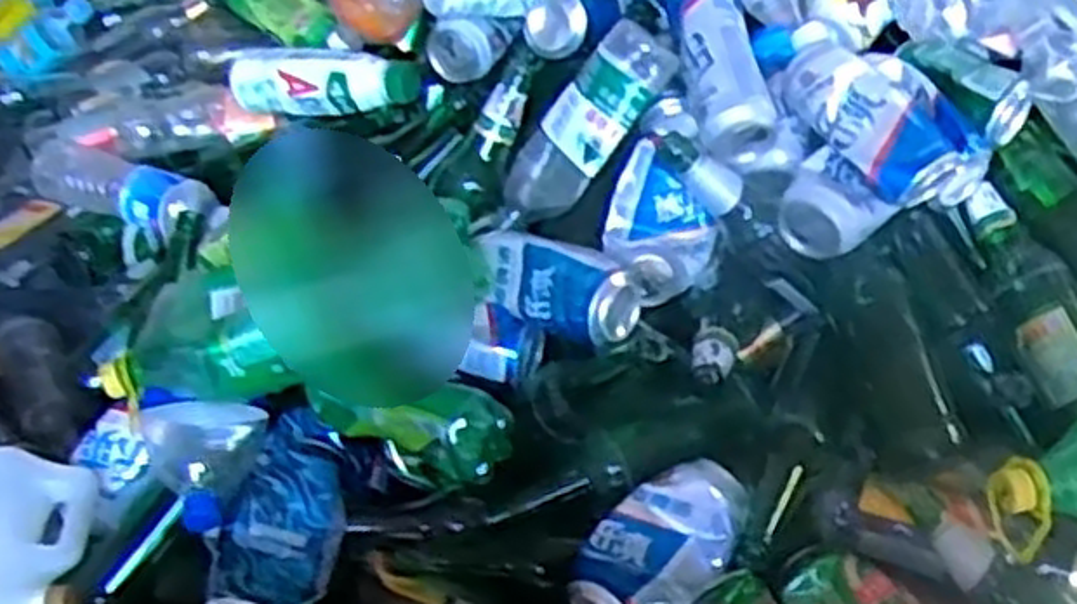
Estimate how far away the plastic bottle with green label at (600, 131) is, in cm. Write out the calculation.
Edge pixels: (655, 36), (519, 213)
True size ≈ 19.4 cm
Size in pixels = √((655 − 519)² + (213 − 36)²) = 223 px
Focal length ≈ 1140 px
Depth = focal length × true size / size in pixels = 1140 × 19.4 / 223 = 99.2 cm
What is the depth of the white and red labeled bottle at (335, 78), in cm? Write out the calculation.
Edge pixels: (227, 82), (421, 82)
True size ≈ 19.2 cm
Size in pixels = 421 − 227 = 194 px
Depth = focal length × true size / size in pixels = 1140 × 19.2 / 194 = 112.8 cm
